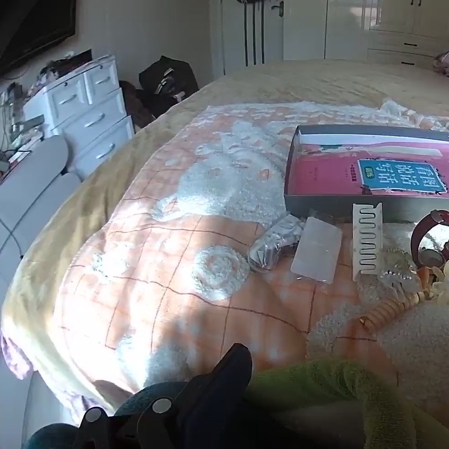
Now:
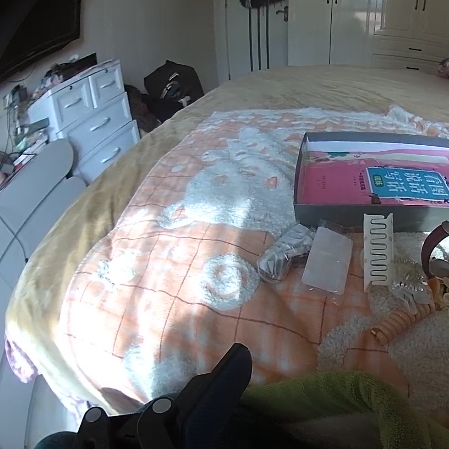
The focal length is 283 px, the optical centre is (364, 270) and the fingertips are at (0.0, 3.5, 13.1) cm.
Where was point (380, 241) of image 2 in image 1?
[369, 230]
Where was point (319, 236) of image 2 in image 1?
[309, 226]
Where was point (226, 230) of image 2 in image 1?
[218, 222]
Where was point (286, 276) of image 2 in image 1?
[276, 266]
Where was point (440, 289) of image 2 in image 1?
[430, 278]
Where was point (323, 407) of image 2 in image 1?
[311, 396]
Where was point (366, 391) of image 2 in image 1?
[351, 379]
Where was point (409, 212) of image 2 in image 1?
[399, 202]
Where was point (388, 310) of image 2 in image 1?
[377, 299]
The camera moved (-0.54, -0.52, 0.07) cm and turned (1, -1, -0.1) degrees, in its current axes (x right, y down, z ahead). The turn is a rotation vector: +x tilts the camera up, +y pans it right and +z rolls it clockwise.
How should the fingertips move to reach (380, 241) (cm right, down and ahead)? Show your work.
In image 1: (369, 230)
Lens distortion: small
Corrected for the turn = (369, 230) rotated by (-1, 1, 0.1) degrees = (374, 235)
Disparity in x = 374 - 380 = -6 px, too small to triangulate
Depth by eye ≈ 25.7 cm
Right of the camera = (x - centre x) · depth / focal length = (380 - 364) · 25.7 / 283 = 1.5 cm
Down from the camera = (y - centre y) · depth / focal length = (241 - 270) · 25.7 / 283 = -2.6 cm
From the fingertips = (right, down, depth) - fingertips = (1.5, -2.6, 25.7) - (0.0, 3.5, 13.1) = (1.5, -6.1, 12.6) cm
Between the fingers? no
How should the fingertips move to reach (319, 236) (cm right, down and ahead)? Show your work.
In image 1: (309, 226)
Lens distortion: small
Corrected for the turn = (309, 226) rotated by (-1, 1, 0.1) degrees = (314, 231)
Disparity in x = 314 - 319 = -5 px, too small to triangulate
Depth by eye ≈ 27.3 cm
Right of the camera = (x - centre x) · depth / focal length = (319 - 364) · 27.3 / 283 = -4.3 cm
Down from the camera = (y - centre y) · depth / focal length = (236 - 270) · 27.3 / 283 = -3.3 cm
From the fingertips = (right, down, depth) - fingertips = (-4.3, -3.3, 27.3) - (0.0, 3.5, 13.1) = (-4.3, -6.8, 14.2) cm
Between the fingers? no
